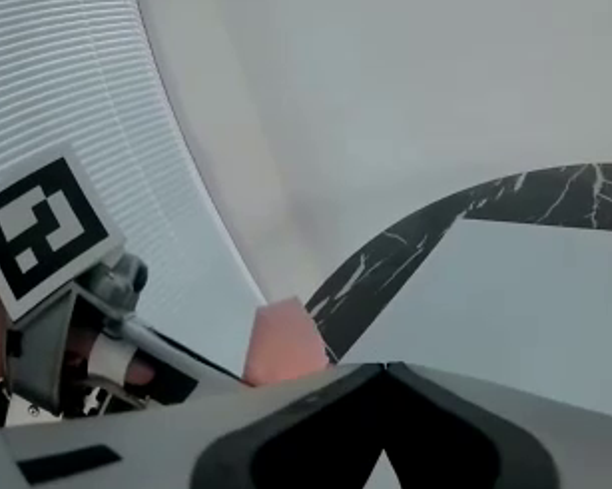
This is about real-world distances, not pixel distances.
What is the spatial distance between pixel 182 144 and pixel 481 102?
87.9cm

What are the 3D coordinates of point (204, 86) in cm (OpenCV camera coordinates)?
(-34.9, -49.5, 92.1)

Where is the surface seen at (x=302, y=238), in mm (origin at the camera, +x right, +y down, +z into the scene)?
(-18, -25, 1284)

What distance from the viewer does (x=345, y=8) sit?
2.305ft

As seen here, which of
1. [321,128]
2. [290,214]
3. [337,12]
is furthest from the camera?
[290,214]

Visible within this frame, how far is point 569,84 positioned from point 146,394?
0.904 meters

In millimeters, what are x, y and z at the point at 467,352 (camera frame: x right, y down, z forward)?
(103, 74, 175)

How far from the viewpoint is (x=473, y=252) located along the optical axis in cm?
25.2

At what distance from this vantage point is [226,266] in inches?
41.31

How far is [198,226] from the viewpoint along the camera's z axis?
97.1 cm

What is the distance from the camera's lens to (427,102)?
2.376 feet

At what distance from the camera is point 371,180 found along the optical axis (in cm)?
96.2

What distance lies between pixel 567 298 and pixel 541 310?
2.3 centimetres

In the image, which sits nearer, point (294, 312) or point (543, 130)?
point (294, 312)

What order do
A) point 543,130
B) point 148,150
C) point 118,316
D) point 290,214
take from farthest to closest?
point 290,214 > point 148,150 > point 543,130 > point 118,316

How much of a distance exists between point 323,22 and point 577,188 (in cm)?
80.5

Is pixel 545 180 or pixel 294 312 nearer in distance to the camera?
pixel 294 312

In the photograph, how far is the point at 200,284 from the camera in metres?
0.976

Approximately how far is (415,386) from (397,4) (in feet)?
2.877

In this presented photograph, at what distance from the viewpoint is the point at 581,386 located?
11.5cm

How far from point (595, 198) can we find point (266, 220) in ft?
3.359

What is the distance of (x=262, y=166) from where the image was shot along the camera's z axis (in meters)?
1.119

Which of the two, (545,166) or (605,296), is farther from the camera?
(545,166)
